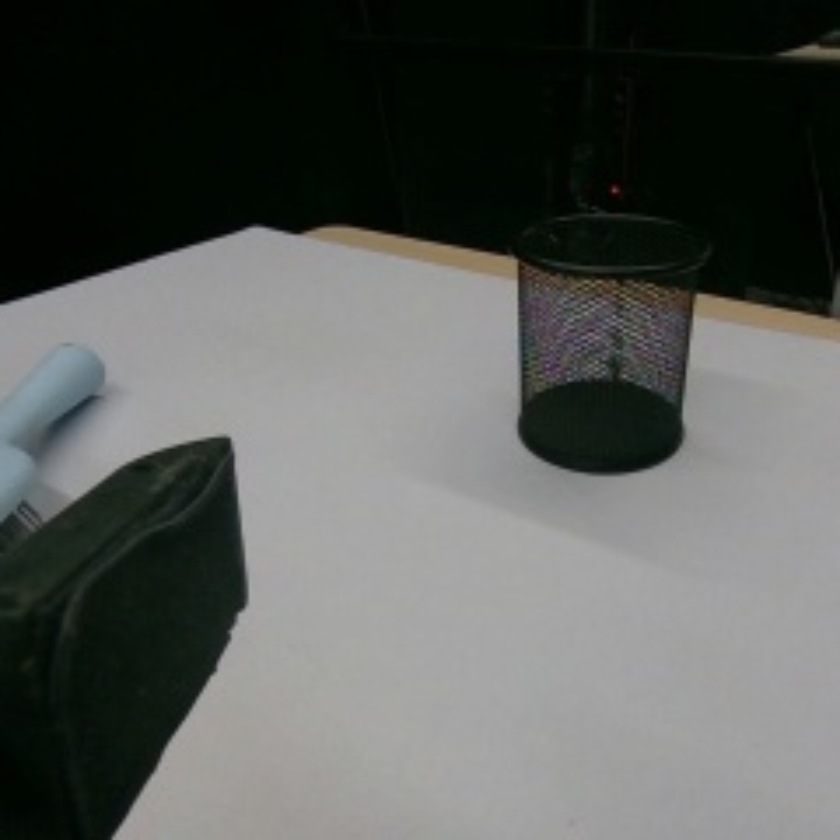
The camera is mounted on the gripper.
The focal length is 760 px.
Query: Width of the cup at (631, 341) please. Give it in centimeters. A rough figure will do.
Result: ~8cm.
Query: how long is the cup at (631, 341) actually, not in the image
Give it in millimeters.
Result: ~126mm.
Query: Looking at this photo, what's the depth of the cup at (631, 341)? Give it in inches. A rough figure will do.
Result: ~13in.
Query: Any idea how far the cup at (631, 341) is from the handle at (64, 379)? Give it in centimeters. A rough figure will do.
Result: ~29cm.
